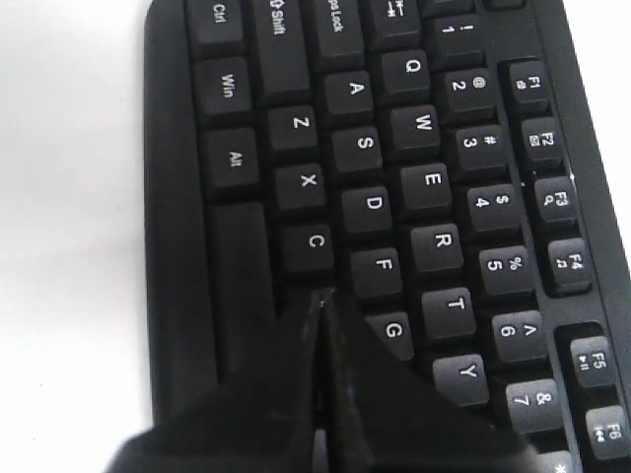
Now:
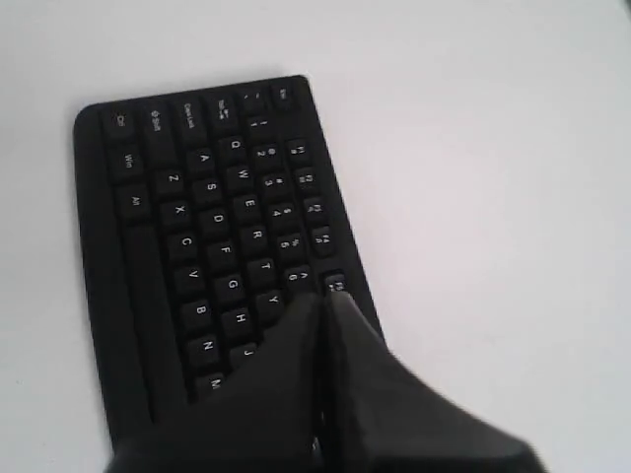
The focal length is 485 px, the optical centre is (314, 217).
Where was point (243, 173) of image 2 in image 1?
[422, 122]
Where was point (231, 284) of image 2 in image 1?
[390, 330]
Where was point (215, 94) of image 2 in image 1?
out of view
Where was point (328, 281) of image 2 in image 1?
[578, 348]
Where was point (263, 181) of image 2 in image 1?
[460, 140]
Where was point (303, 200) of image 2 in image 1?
[533, 181]
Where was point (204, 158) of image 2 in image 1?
[356, 88]
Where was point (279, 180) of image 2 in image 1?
[489, 140]
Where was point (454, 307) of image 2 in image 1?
out of view
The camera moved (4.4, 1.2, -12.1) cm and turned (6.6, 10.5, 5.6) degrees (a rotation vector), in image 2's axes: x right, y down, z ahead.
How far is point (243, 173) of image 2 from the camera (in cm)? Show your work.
Match in image 1: (422, 122)
Lens distortion: small
Corrected for the turn = (422, 122) rotated by (-6.6, -10.5, -5.6) degrees = (324, 175)
Parallax in x = 324 − 243 = 81 px
Pixels from centre = 324 − 314 = 10 px
Depth = (focal length × move right − pixels from centre × move ahead) ÷ parallax = (485 × 4.4 − 10 × (-12.1)) ÷ 81 = (2134 − (-121)) ÷ 81 = 2255 ÷ 81 = 27.8 cm
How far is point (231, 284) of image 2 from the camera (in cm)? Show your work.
Match in image 1: (390, 330)
Lens distortion: small
Corrected for the turn = (390, 330) rotated by (-6.6, -10.5, -5.6) degrees = (315, 385)
Parallax in y = 385 − 284 = 101 px
Pixels from centre = 385 − 217 = 168 px
Depth = (focal length × move down − pixels from centre × move ahead) ÷ parallax = (485 × 1.2 − 168 × (-12.1)) ÷ 101 = (582 − (-2032.8)) ÷ 101 = 2614.8 ÷ 101 = 25.9 cm
